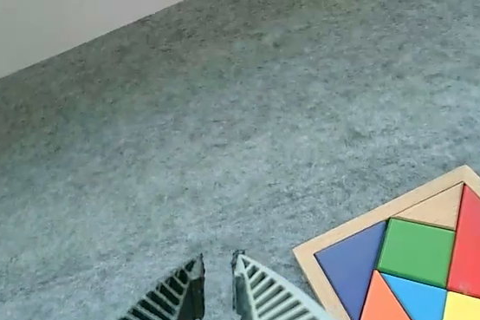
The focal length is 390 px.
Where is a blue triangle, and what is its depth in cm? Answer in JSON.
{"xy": [424, 301], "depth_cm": 20.8}
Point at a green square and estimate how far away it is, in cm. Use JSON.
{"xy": [416, 253], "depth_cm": 22.2}
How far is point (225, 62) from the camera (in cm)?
36.5
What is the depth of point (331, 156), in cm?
28.0
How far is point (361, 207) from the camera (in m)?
0.26
